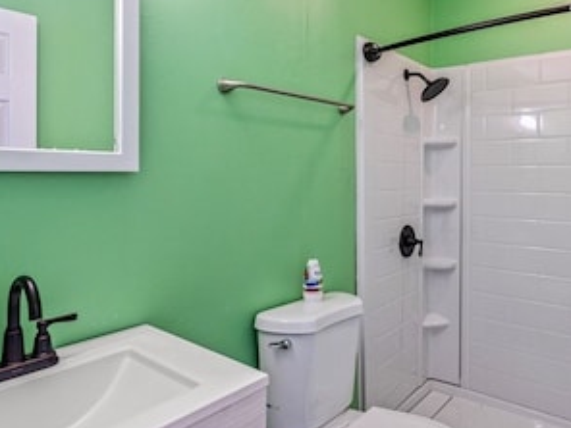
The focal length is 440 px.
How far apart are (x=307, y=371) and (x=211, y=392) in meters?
0.59

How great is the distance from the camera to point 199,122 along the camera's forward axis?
4.31 feet

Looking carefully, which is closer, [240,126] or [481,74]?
[240,126]

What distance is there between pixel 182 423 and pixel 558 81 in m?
2.04

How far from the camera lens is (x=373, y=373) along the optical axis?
1979mm

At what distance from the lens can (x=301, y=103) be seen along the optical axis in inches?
63.2

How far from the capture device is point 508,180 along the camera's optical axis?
206 centimetres

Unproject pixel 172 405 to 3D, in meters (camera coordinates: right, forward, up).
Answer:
(-0.18, 0.84, -0.33)

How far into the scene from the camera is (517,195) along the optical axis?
2032 millimetres

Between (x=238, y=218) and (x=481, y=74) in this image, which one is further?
(x=481, y=74)

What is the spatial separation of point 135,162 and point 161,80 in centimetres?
24

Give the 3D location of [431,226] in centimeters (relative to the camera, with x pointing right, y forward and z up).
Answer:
(82, 233, -6)

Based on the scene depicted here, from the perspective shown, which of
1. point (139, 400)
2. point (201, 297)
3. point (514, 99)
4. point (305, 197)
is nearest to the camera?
point (139, 400)

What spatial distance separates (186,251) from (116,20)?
2.06 ft

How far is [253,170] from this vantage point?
147 cm

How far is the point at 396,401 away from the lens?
2.15 metres

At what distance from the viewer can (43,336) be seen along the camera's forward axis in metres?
1.01

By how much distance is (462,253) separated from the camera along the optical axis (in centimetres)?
224

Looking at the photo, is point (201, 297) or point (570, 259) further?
point (570, 259)

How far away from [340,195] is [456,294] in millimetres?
976

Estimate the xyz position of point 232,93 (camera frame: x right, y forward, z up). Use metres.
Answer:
(-0.15, 1.38, 0.38)

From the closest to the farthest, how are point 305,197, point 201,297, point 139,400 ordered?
point 139,400 < point 201,297 < point 305,197

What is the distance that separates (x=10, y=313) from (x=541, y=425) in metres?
2.18
